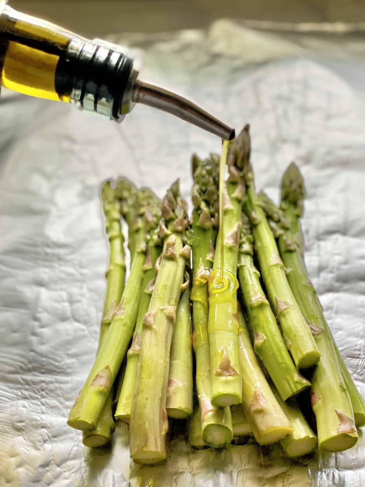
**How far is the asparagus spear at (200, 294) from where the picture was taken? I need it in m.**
0.405 m

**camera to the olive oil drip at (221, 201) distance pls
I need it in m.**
0.431 m

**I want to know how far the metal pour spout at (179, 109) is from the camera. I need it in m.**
0.391 m

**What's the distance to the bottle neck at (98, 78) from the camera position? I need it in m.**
0.375 m

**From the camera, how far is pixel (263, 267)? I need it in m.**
0.425 m

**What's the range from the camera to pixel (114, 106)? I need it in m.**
0.384 m

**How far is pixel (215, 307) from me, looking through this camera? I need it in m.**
0.390 m

